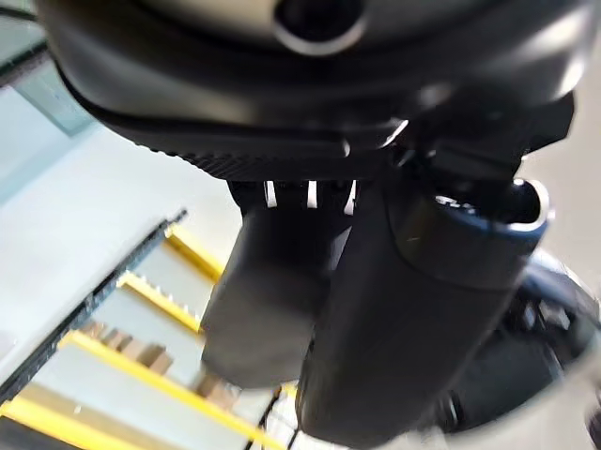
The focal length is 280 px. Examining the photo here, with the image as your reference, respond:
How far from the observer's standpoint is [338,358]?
3.64 inches

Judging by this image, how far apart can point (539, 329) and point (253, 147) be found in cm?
21.5

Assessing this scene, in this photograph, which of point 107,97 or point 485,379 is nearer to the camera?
point 107,97

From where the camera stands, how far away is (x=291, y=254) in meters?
0.113

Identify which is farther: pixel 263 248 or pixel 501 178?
pixel 263 248

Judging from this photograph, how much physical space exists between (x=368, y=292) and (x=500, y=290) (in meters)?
0.031

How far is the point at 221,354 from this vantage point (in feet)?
0.478

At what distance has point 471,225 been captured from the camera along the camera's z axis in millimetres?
62

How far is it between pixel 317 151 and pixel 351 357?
2.54 inches

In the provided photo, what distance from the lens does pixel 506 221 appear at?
63mm

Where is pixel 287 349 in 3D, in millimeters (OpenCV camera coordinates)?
(-12, 52, 134)

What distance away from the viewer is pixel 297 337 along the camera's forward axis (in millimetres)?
128

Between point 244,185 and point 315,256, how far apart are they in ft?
0.135

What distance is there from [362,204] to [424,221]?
1.8 centimetres

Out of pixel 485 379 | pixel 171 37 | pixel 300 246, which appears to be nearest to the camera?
pixel 171 37

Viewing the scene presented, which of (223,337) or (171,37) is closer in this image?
(171,37)

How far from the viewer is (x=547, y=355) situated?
0.177 meters

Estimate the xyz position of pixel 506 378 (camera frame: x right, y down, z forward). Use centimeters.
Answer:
(13.4, 9.6, 19.6)

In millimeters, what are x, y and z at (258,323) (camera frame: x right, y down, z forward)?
(-24, 38, 128)

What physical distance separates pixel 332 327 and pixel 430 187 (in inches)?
2.07

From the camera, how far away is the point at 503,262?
0.064 metres

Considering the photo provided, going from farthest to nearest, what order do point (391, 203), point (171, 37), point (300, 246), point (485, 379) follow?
1. point (485, 379)
2. point (300, 246)
3. point (391, 203)
4. point (171, 37)

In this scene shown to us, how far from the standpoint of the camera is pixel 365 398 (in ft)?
0.336
